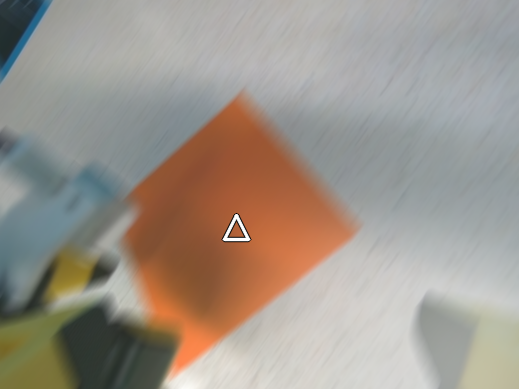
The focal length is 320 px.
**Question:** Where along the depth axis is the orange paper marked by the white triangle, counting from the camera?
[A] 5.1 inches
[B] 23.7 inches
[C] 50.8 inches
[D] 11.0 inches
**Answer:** [D] 11.0 inches

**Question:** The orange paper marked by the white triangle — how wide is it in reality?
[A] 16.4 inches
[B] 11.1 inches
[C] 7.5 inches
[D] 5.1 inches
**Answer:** [C] 7.5 inches

